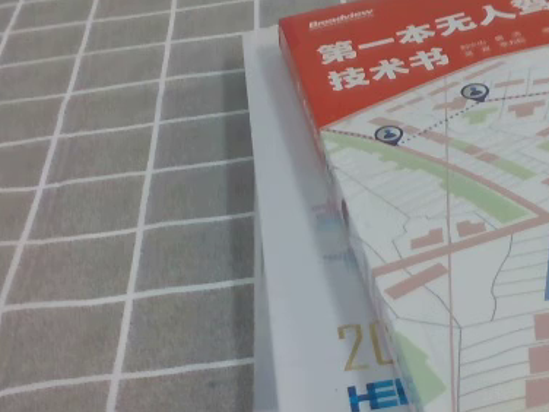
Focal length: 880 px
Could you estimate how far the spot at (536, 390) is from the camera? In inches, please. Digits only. 8.9
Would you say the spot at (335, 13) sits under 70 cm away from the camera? Yes.
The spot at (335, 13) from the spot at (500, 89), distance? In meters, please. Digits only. 0.102
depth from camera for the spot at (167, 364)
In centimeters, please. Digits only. 30.7
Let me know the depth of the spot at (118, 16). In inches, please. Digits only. 21.0
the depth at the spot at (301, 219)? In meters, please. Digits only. 0.325
